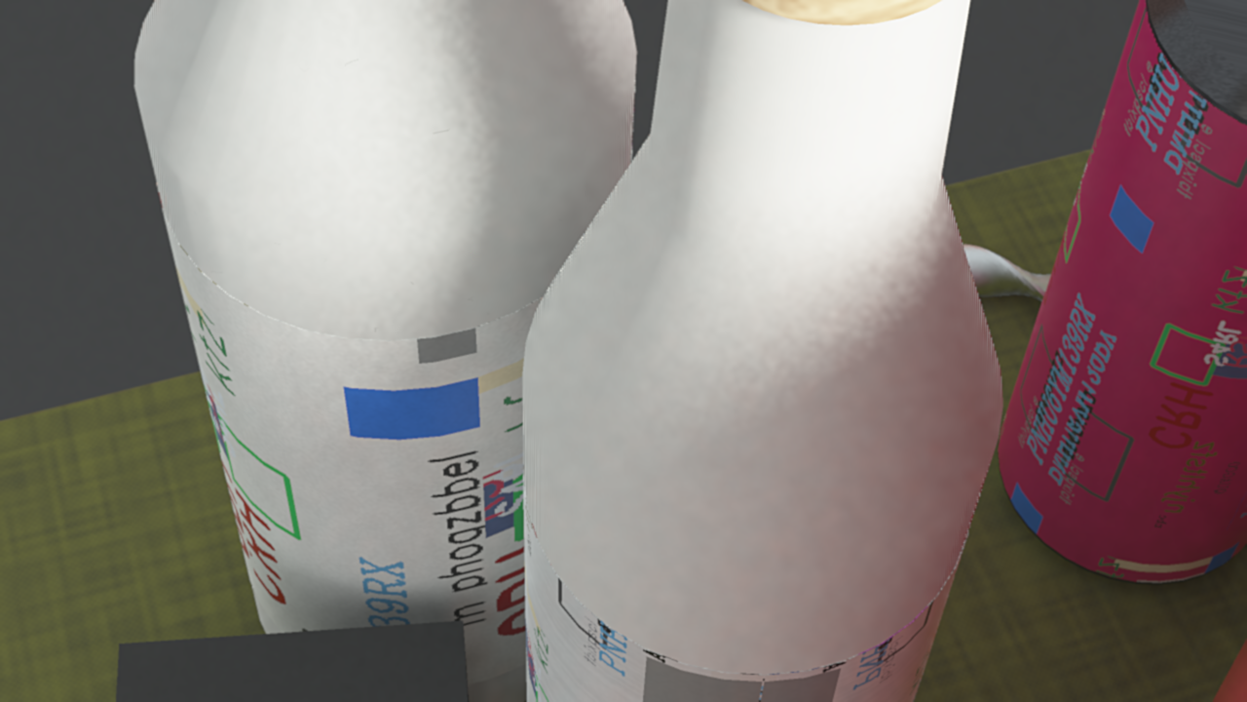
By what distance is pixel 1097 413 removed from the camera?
0.36 m

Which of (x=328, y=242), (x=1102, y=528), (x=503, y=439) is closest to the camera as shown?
(x=328, y=242)

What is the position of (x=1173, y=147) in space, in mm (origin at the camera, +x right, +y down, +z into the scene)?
(83, -31, 310)

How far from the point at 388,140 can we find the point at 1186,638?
0.686 feet

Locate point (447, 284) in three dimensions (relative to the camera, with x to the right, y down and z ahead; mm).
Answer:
(-23, -9, 272)

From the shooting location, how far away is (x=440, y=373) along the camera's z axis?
28.8 cm

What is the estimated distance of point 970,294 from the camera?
23.9cm

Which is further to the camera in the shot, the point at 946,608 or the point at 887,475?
the point at 946,608

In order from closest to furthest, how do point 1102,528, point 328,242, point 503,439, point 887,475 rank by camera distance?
point 887,475, point 328,242, point 503,439, point 1102,528

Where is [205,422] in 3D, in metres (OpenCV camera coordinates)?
(-0.084, 0.014, 0.415)

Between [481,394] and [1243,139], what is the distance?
0.381ft

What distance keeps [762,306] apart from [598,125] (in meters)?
0.06

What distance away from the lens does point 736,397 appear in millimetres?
225

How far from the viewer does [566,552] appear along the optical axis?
25.8 centimetres

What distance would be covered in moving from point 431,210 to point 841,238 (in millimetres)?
70

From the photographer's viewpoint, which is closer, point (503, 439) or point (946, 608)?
point (503, 439)

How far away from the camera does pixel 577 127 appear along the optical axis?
0.27m

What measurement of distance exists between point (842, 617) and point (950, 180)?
1316 mm

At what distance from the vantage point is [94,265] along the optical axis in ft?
4.81

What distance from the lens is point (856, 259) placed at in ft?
0.70

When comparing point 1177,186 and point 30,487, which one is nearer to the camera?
point 1177,186

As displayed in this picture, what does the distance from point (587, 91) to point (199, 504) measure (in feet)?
0.55

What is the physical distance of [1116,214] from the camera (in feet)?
1.08
